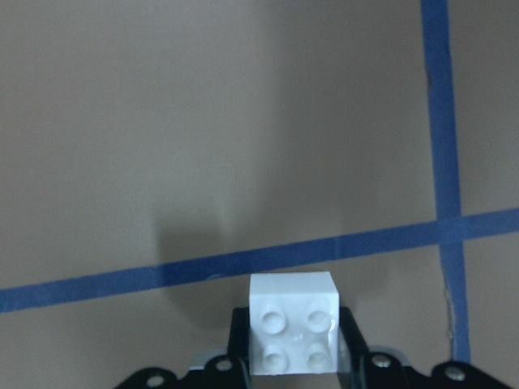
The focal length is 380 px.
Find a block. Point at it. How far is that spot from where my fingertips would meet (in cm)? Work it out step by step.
Where the fingertips would meet: pixel (290, 330), depth ~ 16.0 cm
Block: pixel (293, 305), depth ~ 13.8 cm
Ahead = object depth - fingertip depth = 13.8 - 16.0 = -2.2 cm
Right of the fingertips ~ -0.1 cm
Down from the fingertips ~ -1.7 cm
Straight-line distance = sqrt(ahead**2 + right**2 + down**2) = sqrt((-2.2)**2 + (-0.1)**2 + (-1.7)**2) = 2.8 cm
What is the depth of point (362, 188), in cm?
15.0
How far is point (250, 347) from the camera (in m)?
0.14
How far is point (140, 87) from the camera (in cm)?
14.2
